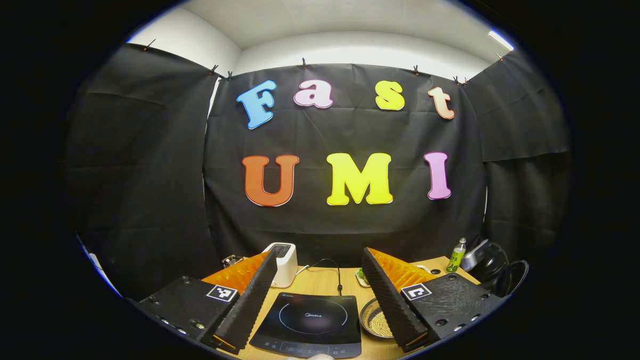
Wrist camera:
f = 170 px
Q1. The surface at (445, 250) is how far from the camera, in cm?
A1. 69.6 centimeters.

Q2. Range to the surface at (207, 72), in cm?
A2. 71.5 centimeters.

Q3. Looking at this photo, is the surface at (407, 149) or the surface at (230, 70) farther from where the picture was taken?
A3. The surface at (230, 70).

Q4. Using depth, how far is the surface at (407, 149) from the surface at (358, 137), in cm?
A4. 27.3 centimeters.

